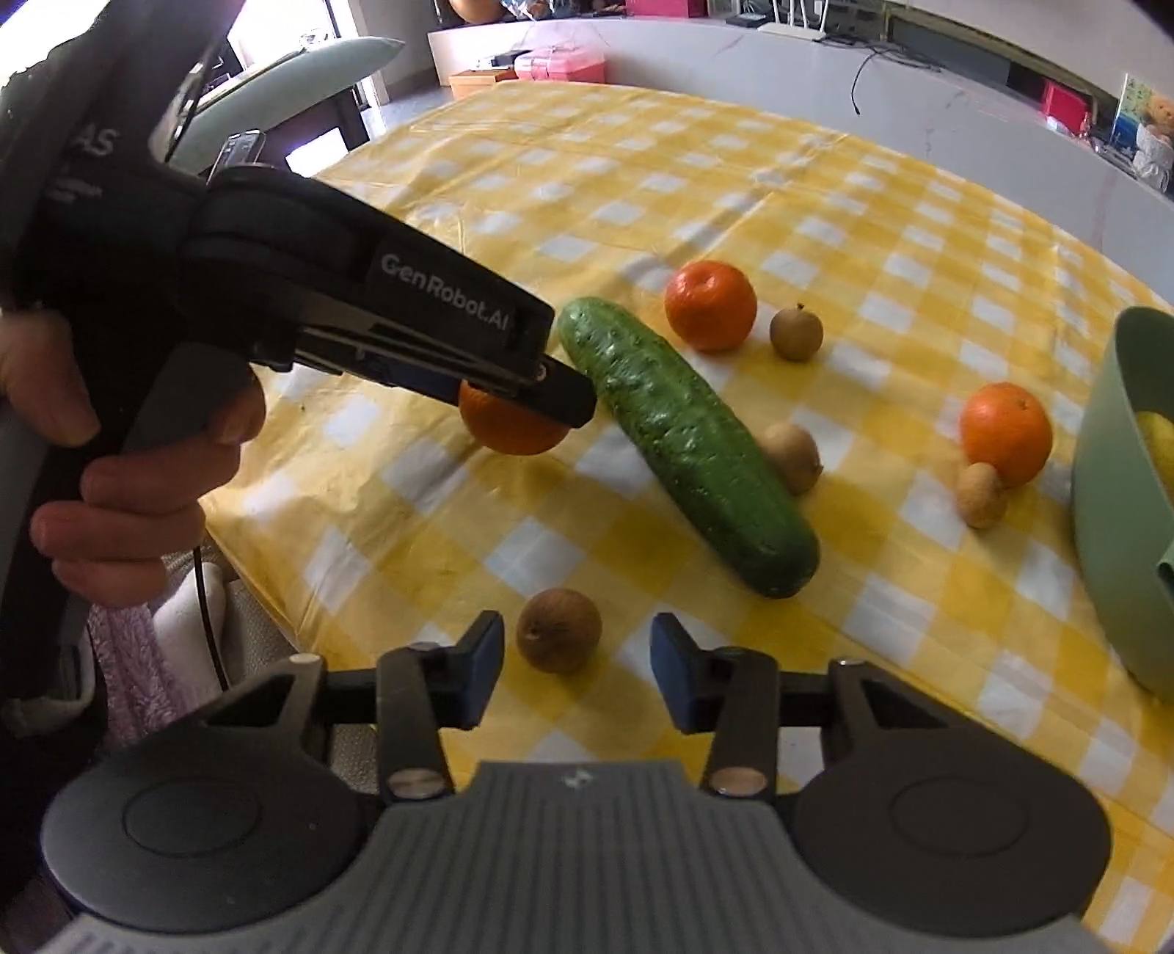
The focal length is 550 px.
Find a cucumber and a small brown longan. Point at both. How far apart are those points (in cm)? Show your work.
Cucumber: at (690, 445), depth ≈ 18.2 cm
Small brown longan: at (797, 335), depth ≈ 22.9 cm
Gap in the image plane ≈ 8.3 cm
Depth gap = 22.9 - 18.2 = 4.7 cm
Total distance = sqrt(gap in the image plane^2 + depth gap^2) = sqrt(8.3^2 + 4.7^2) = 9.5 cm
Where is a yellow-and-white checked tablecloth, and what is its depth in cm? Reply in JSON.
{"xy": [734, 169], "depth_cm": 35.8}
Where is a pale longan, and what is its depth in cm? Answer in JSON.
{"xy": [982, 496], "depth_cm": 17.1}
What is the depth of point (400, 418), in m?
0.248
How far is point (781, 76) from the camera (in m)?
1.194
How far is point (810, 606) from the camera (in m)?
0.178
